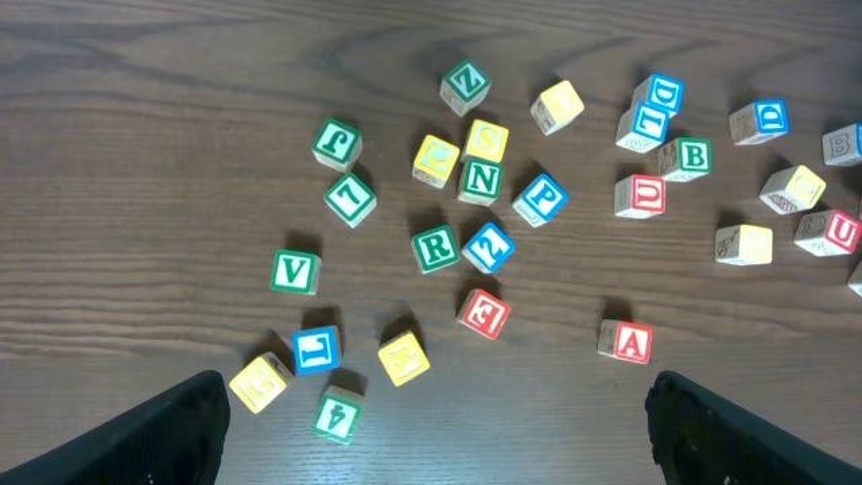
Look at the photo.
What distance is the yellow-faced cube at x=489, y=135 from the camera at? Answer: 35.9 centimeters
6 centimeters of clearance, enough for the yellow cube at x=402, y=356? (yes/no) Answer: Yes
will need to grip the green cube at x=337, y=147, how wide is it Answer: 3.3 centimeters
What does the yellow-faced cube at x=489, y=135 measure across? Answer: 3.1 centimeters
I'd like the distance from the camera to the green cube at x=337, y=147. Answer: 34.5 centimeters
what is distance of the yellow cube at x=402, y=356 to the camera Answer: 33.0 centimeters
